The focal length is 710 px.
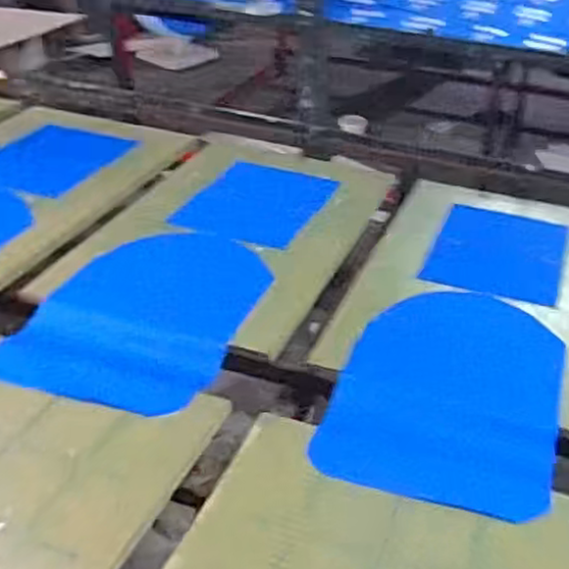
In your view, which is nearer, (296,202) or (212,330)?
(212,330)

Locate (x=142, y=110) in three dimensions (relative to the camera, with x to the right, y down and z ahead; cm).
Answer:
(-38.9, -50.2, 211.3)

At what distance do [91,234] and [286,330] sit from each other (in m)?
0.480

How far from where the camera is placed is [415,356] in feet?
3.599

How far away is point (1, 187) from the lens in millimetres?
1653

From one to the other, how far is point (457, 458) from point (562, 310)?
37.0 centimetres

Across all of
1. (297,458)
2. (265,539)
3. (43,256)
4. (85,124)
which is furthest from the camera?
(85,124)

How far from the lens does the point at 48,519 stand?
896 millimetres

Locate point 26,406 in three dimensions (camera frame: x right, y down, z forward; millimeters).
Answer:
(-335, 162, 1047)

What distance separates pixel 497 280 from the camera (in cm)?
121.6

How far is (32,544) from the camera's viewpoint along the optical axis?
87.3 centimetres

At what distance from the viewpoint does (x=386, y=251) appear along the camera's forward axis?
1307mm

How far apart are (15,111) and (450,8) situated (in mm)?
1640

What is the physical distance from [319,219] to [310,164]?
0.231 m

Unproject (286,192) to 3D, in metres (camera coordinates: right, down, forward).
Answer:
(0.013, -0.195, 1.508)

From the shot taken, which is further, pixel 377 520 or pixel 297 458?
pixel 297 458

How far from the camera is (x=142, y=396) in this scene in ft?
3.462

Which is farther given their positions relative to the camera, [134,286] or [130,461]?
[134,286]

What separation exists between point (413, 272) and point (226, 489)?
0.540 metres

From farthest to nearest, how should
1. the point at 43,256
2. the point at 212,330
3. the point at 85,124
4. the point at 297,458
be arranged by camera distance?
the point at 85,124
the point at 43,256
the point at 212,330
the point at 297,458

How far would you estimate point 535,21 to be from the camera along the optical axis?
8.054 ft

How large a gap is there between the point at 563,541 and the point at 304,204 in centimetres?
84.3

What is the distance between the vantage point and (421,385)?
104.6 cm
